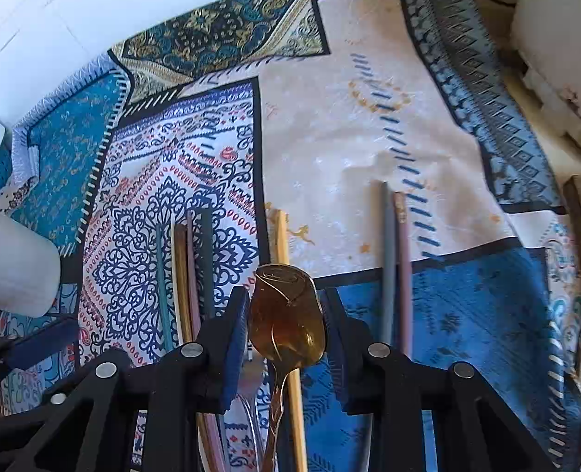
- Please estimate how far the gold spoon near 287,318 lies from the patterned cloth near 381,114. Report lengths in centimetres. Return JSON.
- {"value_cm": 17.2}
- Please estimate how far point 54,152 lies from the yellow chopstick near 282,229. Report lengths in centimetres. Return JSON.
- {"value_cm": 34.9}
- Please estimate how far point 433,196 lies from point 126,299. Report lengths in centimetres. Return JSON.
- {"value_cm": 22.6}
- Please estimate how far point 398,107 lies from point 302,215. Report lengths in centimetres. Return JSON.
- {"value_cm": 11.9}
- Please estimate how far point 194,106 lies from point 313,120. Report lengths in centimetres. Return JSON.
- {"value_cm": 11.9}
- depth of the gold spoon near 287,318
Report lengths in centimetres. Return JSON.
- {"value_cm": 10.2}
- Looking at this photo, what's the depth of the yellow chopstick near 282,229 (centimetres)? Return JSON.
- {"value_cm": 17.4}
